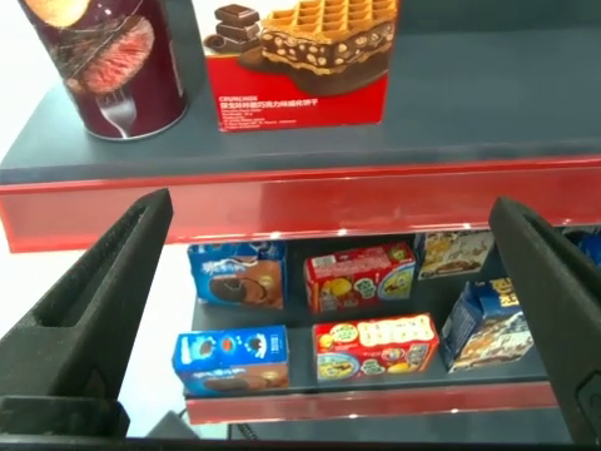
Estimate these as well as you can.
Operator: For the log: distance between the dark red can at (x=110, y=63) and the surface at (x=292, y=228)?
Robot: 128 mm
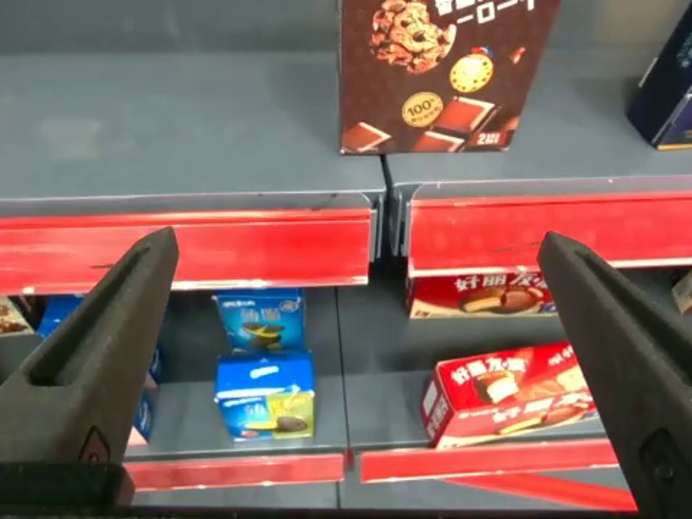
Operator: For the log: distance between the surface at (x=127, y=315) and the surface at (x=253, y=388)?
Robot: 388 mm
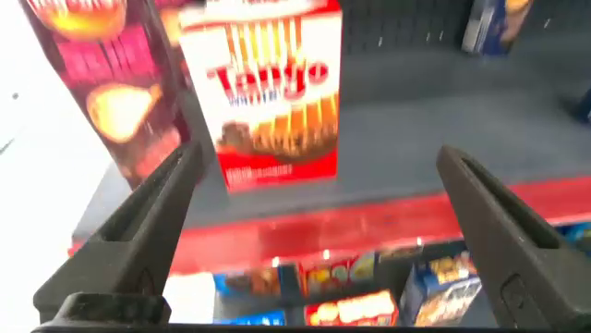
Operator: For the log: distance between the surface at (x=416, y=199) and the maroon can at (x=102, y=83)?
Robot: 240 mm
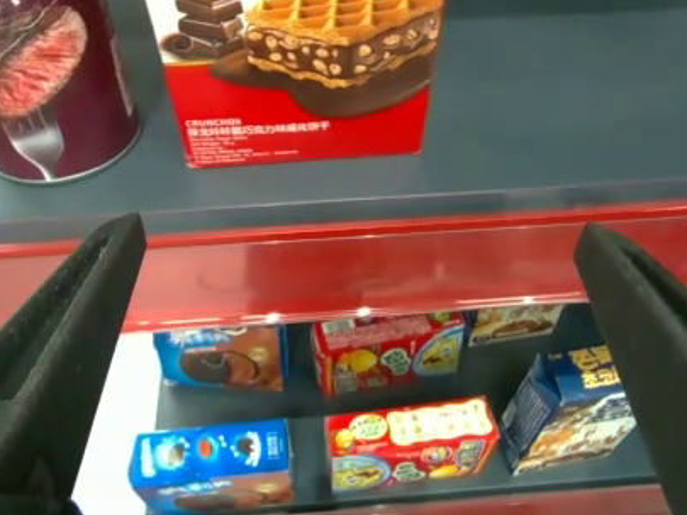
Operator: For the log: distance between the surface at (x=579, y=44) and the wafer box at (x=301, y=43)?
Robot: 173 mm
